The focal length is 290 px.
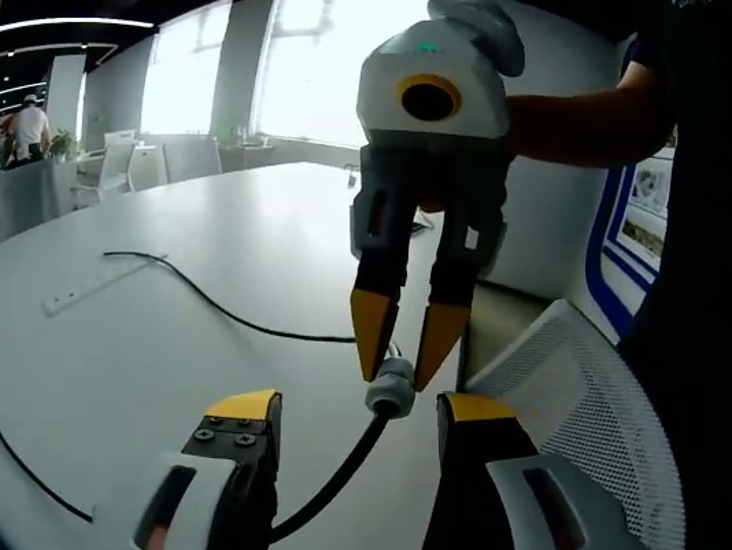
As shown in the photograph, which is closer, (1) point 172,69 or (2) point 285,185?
(2) point 285,185

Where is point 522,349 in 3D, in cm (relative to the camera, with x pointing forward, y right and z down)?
(29.1, 18.0, 8.6)

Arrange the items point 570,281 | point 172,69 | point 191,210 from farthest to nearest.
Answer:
point 172,69 → point 570,281 → point 191,210

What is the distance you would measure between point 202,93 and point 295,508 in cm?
393.9

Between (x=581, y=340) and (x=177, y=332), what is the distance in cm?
48.0

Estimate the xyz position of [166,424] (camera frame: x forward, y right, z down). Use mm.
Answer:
(210, -197, 152)

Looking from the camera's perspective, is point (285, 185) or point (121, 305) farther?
point (285, 185)

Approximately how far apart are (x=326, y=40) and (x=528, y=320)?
122.02 inches

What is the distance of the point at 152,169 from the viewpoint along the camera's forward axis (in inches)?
102.15

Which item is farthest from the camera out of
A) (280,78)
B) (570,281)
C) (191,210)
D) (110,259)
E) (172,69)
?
(172,69)

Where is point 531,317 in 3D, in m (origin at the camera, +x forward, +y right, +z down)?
(2.166, 1.407, 0.371)

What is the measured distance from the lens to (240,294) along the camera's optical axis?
1.445ft

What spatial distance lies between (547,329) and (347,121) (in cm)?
255.0

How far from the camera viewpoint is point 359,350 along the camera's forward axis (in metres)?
0.148

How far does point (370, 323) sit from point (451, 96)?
0.115m

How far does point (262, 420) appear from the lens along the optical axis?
81 mm

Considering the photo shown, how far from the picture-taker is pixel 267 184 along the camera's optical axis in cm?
119.1

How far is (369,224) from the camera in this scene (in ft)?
0.508

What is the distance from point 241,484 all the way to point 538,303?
2.883 metres

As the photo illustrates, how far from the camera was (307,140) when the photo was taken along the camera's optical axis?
2.468 m

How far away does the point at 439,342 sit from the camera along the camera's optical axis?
0.139 meters

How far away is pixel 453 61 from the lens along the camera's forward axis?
0.295 ft

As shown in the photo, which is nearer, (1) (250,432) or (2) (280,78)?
(1) (250,432)
